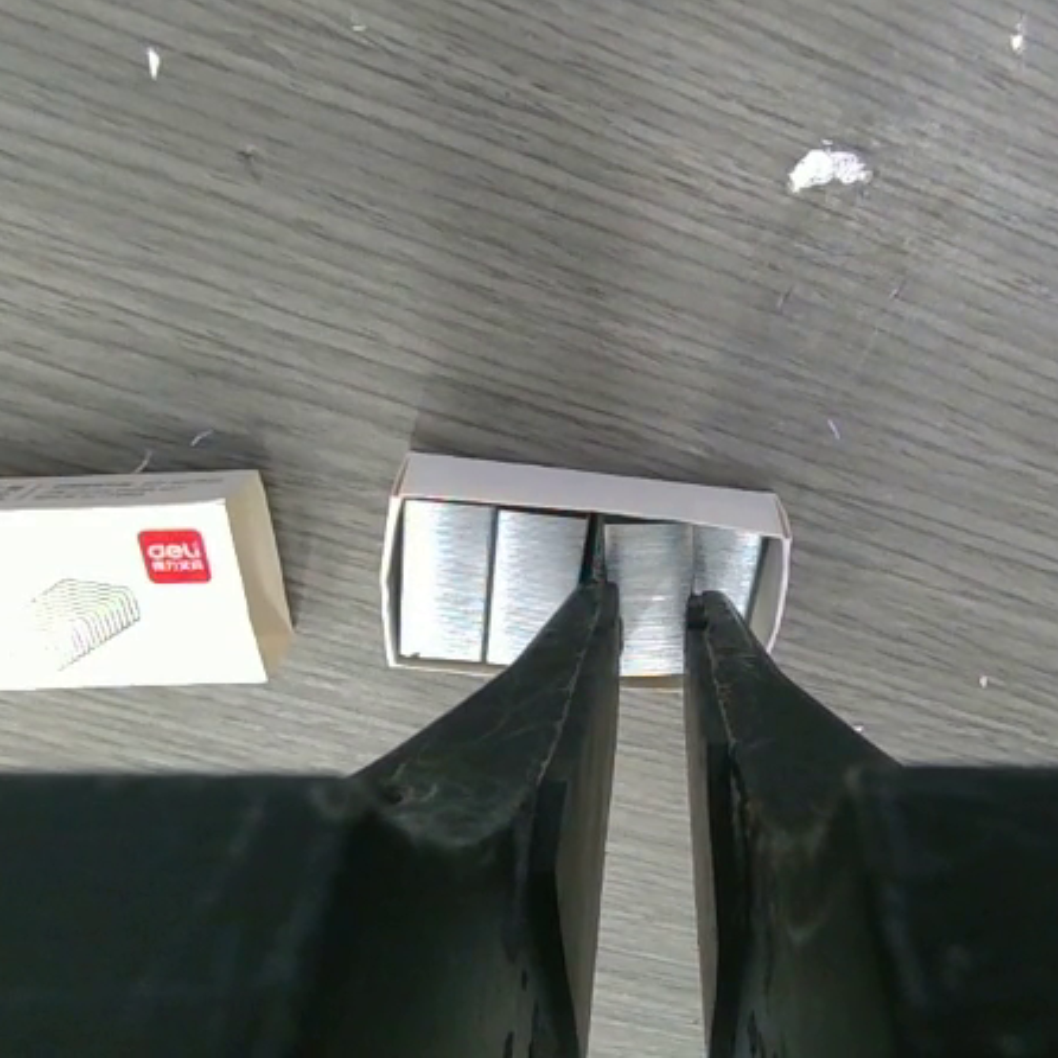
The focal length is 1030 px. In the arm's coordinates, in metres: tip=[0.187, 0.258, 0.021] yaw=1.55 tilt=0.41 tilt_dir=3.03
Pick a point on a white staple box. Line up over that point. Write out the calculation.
White staple box: pixel (22, 582)
Spot straight below the gripper: (646, 591)
Offset right in the image ≈ -0.083 m
Offset up in the image ≈ 0.010 m
Image right, in the arm's axes = (cos(yaw), sin(yaw)) = (cos(1.55), sin(1.55)) = (0.021, 1.000)
Image up, in the arm's axes = (-sin(yaw), cos(yaw)) = (-1.000, 0.021)
Move = offset right · image right + offset up · image up = -0.083 · (0.021, 1.000) + 0.010 · (-1.000, 0.021) = (-0.012, -0.083) m
Goal = tip + move = (0.187, 0.258) + (-0.012, -0.083) = (0.175, 0.175) m
Length of the move = √((-0.012)² + (-0.083)²) = 0.084 m
Lined up to begin with (within 0.02 m)? 0.084 ≥ 0.02, so no
